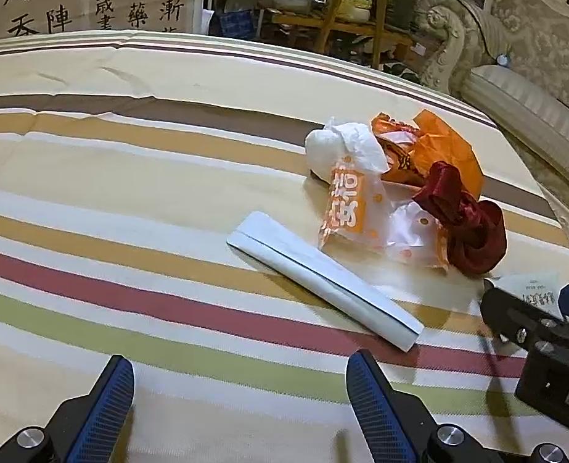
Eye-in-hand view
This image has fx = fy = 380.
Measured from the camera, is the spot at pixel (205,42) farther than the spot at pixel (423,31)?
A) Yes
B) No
B
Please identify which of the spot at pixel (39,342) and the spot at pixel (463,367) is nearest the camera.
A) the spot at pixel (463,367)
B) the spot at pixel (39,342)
B
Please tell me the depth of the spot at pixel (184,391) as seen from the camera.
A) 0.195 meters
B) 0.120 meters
B
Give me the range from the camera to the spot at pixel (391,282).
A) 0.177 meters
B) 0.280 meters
A
